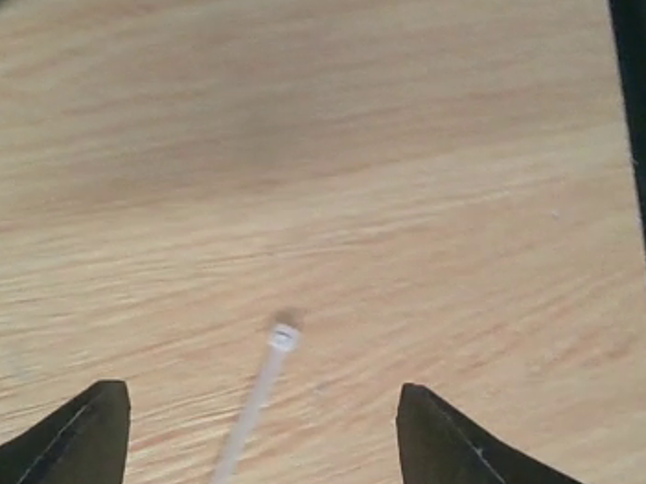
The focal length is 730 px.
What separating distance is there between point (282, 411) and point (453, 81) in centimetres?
11.2

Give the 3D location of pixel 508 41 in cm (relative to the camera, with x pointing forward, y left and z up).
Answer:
(22.8, -5.6, 6.0)

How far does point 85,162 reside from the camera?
0.201m

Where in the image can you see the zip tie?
[225,475]

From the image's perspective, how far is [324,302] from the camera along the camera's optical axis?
0.219m

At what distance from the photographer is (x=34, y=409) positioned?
0.201 m

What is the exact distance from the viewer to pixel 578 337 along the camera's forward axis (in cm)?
24.0

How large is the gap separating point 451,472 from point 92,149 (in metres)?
0.141

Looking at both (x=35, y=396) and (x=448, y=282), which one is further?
(x=448, y=282)

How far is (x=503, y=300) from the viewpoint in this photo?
233 millimetres

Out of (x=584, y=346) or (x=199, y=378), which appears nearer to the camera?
(x=199, y=378)

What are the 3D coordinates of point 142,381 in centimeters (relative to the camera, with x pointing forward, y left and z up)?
(20.8, 5.3, -4.1)

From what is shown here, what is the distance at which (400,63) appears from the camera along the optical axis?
22.1cm

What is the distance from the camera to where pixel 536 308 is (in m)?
0.236

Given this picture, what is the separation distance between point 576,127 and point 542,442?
0.336ft

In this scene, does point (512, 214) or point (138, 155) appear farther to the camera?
point (512, 214)

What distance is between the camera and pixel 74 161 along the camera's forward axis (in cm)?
20.1

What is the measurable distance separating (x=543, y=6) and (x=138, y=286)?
0.148m
